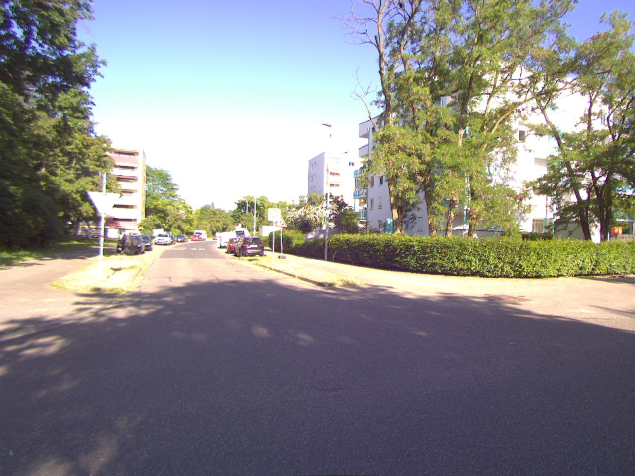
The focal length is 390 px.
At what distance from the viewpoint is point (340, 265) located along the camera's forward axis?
19637mm

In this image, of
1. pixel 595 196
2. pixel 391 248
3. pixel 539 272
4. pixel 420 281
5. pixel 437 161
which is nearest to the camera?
pixel 420 281

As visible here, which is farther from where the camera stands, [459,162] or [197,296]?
[459,162]

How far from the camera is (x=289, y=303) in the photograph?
9.20 m

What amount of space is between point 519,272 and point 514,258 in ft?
2.39

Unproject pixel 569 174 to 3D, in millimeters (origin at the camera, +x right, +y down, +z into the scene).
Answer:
(18186, -4383, 27089)

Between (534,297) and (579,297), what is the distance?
1.37 metres

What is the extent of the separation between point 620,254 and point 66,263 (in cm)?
2470

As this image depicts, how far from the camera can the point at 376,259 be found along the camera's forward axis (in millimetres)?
19759

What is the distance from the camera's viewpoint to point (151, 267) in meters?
18.2

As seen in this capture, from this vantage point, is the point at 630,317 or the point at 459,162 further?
the point at 459,162

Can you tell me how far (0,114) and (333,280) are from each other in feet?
37.6

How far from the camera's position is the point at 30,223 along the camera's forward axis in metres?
24.8

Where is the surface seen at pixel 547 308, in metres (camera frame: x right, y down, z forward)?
(5.68, 1.67, 9.29)

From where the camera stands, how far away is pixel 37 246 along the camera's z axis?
83.4 feet

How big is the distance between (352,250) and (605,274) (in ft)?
40.1

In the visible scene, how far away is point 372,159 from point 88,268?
1359 cm

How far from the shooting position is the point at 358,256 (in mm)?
21592

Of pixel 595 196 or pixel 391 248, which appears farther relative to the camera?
pixel 595 196

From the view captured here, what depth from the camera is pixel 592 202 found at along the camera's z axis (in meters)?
24.3

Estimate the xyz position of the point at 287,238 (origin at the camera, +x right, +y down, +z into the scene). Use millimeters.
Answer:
(-2564, 80, 34384)

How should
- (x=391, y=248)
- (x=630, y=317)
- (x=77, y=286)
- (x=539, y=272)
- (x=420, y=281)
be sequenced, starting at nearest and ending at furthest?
(x=630, y=317) < (x=77, y=286) < (x=420, y=281) < (x=539, y=272) < (x=391, y=248)

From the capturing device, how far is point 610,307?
31.3 feet
